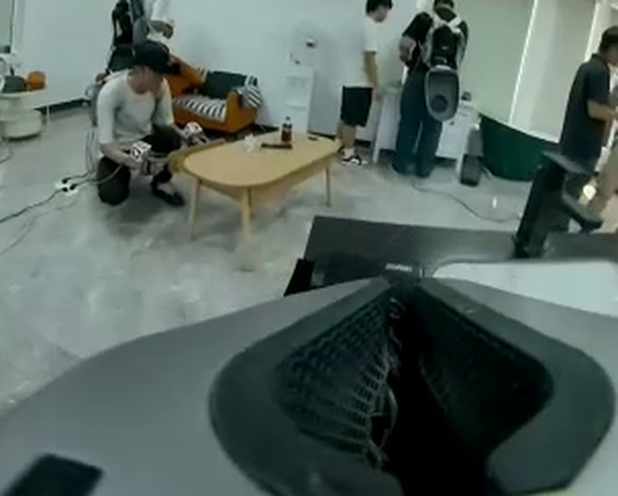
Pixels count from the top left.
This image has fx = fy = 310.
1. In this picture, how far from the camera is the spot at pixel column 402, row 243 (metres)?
That's 0.515 metres.
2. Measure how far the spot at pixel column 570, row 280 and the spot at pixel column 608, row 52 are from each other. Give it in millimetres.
I get 1925 millimetres.
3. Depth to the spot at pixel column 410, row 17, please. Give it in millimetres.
It's 2596 millimetres away.
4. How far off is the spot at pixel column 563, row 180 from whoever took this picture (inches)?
Approximately 15.5 inches.
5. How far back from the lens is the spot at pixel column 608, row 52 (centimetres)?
It's 102.5 centimetres away.
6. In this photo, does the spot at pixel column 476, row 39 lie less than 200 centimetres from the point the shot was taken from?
No.
